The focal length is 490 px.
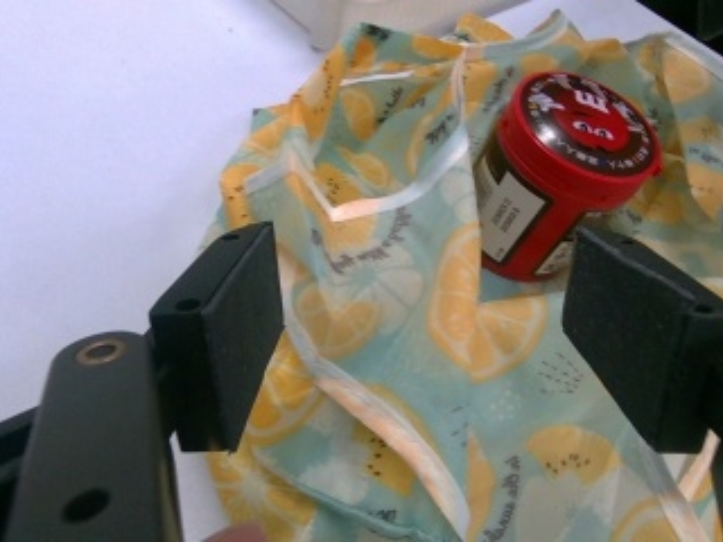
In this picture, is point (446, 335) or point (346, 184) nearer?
point (446, 335)

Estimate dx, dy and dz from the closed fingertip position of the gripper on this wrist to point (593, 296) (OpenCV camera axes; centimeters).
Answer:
(3.7, 1.0, -0.9)

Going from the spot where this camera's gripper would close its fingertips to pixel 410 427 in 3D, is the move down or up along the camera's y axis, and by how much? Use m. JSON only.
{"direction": "down", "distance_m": 0.048}

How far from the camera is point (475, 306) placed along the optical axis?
0.15 m

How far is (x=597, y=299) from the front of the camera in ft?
0.32

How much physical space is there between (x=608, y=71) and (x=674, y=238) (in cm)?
9.0

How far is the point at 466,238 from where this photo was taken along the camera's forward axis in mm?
156

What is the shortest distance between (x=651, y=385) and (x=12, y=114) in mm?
279

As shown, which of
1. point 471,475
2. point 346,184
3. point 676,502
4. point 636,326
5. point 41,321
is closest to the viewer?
point 636,326

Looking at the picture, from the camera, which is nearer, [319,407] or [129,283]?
[319,407]

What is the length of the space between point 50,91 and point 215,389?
0.789 feet

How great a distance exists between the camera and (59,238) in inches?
8.09

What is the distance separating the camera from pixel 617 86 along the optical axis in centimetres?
24.0

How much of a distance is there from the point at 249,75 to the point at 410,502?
0.24 metres

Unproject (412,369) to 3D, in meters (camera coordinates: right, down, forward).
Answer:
(0.015, 0.029, 0.144)

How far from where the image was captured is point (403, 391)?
141mm

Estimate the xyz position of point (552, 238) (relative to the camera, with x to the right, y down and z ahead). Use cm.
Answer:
(8.1, -1.4, 20.3)

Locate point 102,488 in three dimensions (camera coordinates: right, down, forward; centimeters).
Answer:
(-2.7, 2.3, 5.2)

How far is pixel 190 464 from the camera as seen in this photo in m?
0.17

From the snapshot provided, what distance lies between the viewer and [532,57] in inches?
8.58

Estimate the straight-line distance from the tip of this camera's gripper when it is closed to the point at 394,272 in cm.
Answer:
4.9

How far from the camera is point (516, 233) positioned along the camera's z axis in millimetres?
209

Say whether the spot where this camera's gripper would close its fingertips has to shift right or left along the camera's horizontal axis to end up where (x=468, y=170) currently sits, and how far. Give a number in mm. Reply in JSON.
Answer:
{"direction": "right", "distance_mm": 25}

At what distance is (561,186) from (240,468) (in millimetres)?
148

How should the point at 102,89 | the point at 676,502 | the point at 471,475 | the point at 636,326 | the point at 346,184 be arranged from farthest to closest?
the point at 102,89 → the point at 346,184 → the point at 471,475 → the point at 676,502 → the point at 636,326

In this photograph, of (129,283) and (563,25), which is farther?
(563,25)

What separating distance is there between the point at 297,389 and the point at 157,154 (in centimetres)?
14.9
